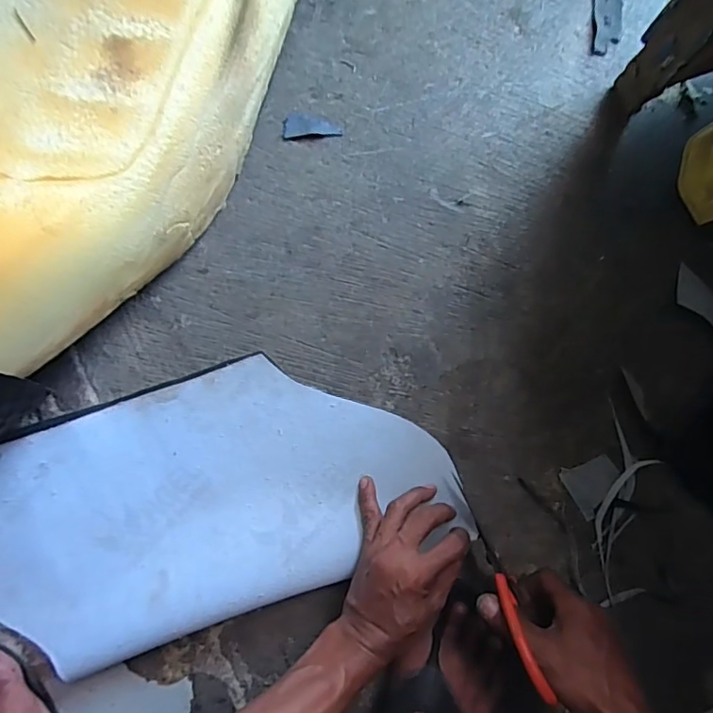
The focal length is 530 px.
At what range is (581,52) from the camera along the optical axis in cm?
53.3

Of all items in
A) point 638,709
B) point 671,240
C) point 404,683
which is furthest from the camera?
point 671,240

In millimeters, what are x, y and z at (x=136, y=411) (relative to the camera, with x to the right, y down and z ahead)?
(-204, 54, 524)

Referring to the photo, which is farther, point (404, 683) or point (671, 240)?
point (671, 240)

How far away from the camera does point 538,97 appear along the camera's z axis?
1.745ft

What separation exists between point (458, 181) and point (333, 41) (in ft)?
0.600

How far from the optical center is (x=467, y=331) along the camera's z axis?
0.521m

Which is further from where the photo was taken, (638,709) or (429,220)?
(429,220)

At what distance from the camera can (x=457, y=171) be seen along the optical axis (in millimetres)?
532

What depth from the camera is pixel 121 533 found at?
0.509 meters

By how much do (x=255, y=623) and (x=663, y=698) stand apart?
16.30 inches

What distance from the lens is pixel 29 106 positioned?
41.4 centimetres

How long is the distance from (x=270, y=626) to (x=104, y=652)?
0.141 metres

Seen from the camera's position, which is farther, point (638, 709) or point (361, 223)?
point (361, 223)

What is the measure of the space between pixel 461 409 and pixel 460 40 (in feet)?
1.221

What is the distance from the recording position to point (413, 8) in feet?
1.761

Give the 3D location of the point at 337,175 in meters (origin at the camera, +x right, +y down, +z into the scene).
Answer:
(-0.015, -0.176, 0.533)

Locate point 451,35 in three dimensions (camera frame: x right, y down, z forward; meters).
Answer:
(0.099, -0.321, 0.537)

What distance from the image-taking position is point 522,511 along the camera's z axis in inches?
20.00

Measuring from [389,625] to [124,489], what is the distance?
277 millimetres

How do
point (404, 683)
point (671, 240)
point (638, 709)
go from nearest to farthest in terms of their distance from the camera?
1. point (638, 709)
2. point (404, 683)
3. point (671, 240)

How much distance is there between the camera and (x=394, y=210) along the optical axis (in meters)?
0.530

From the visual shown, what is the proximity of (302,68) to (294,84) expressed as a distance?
0.018 meters
